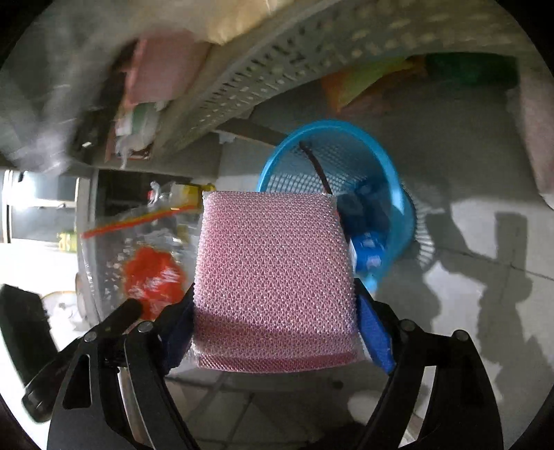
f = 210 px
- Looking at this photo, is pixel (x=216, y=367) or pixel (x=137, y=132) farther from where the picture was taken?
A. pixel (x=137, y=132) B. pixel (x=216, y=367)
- A
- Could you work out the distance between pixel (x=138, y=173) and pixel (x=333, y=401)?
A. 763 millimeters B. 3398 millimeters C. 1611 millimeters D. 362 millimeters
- C
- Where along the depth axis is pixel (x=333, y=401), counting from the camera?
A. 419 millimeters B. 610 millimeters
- A
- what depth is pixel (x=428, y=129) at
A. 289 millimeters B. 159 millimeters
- A
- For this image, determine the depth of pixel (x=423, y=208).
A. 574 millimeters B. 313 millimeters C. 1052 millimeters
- B
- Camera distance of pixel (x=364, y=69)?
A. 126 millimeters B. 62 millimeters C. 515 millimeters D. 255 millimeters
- D
